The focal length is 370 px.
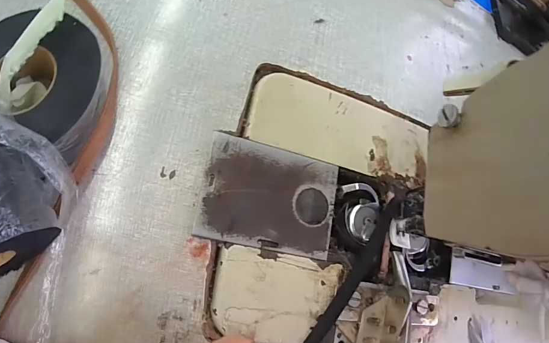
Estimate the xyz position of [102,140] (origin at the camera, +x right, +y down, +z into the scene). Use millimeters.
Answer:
(-97, -20, 192)

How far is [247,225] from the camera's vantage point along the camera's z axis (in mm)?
213

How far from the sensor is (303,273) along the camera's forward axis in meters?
0.22

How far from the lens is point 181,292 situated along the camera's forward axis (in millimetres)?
195

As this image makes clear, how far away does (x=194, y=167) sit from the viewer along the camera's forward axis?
212 mm

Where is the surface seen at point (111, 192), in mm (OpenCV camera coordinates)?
(-92, 10, 194)

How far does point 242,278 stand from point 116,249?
0.07 metres

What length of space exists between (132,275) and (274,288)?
3.25 inches

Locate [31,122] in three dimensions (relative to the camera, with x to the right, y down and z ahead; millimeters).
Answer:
(-117, -28, 149)

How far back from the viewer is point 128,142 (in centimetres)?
20.3

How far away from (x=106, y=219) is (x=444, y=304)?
0.24 m

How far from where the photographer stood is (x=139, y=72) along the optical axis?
21.4cm

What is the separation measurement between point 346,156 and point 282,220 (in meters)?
0.07

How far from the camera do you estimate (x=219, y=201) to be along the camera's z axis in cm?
21.1

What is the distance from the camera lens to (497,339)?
0.26m

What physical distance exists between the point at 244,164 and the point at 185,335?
0.11 metres

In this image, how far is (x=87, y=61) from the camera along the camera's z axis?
0.17 meters
